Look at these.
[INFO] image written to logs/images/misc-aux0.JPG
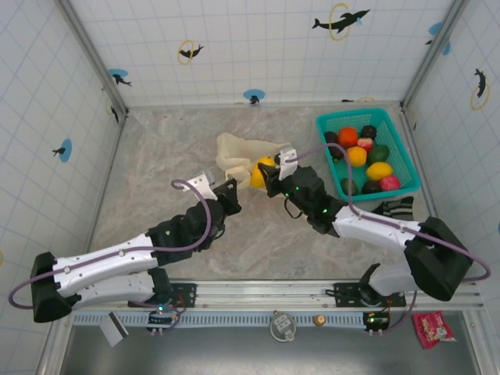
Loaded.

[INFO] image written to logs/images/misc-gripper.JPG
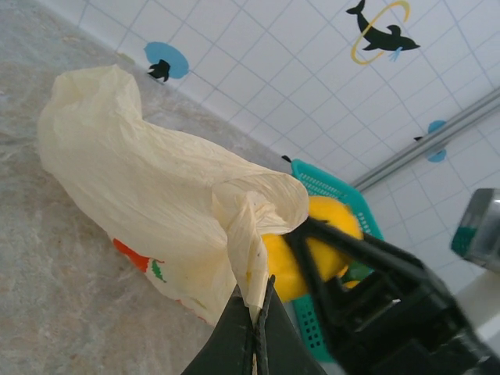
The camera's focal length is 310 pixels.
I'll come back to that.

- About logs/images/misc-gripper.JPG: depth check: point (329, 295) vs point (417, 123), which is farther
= point (417, 123)
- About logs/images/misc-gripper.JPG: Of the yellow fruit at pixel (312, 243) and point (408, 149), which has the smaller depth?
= yellow fruit at pixel (312, 243)
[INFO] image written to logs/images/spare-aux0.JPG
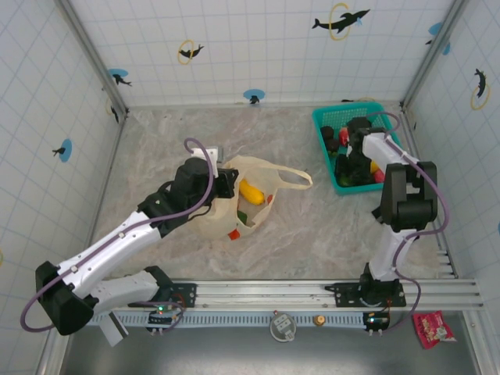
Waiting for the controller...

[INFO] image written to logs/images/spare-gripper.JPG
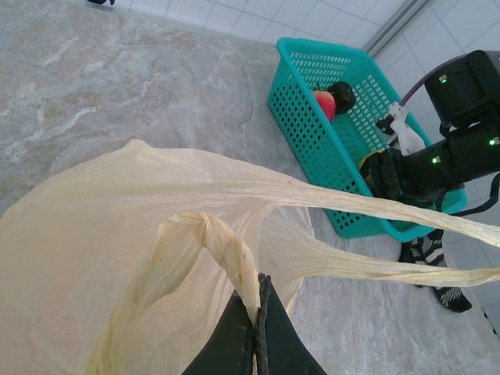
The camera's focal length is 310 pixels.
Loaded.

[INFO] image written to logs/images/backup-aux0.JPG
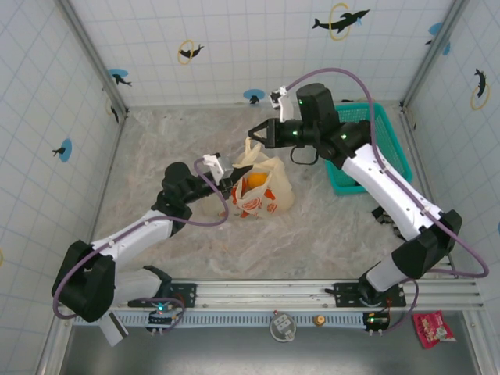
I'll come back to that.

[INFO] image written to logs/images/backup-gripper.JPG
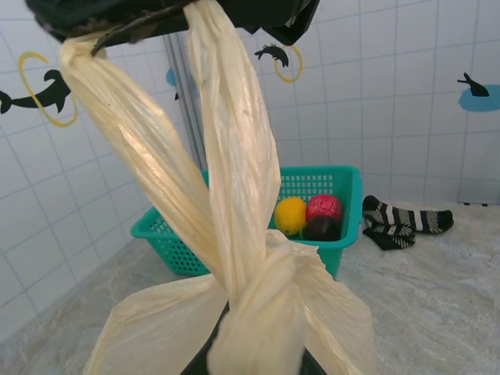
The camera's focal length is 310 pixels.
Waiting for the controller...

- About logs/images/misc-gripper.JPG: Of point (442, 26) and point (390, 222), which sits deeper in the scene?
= point (390, 222)
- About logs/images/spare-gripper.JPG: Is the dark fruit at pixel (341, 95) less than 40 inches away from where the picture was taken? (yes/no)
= yes
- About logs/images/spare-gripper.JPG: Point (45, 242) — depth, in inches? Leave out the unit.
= 10.3
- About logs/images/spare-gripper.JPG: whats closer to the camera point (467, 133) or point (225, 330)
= point (225, 330)
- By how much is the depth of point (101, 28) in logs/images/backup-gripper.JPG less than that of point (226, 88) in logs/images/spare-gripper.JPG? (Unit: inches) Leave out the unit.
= 17.4
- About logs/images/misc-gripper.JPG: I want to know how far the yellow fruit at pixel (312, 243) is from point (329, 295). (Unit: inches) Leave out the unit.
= 1.2
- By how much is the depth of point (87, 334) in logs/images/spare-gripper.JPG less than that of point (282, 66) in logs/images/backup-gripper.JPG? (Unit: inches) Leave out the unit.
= 18.0
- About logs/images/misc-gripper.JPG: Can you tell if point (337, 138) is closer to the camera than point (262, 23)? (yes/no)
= no
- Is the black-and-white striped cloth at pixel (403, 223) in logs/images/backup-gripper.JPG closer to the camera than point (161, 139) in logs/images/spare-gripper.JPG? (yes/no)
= no
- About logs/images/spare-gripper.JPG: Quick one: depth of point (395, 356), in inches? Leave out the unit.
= 16.6
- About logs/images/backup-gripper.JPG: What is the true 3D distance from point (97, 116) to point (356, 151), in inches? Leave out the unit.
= 27.5
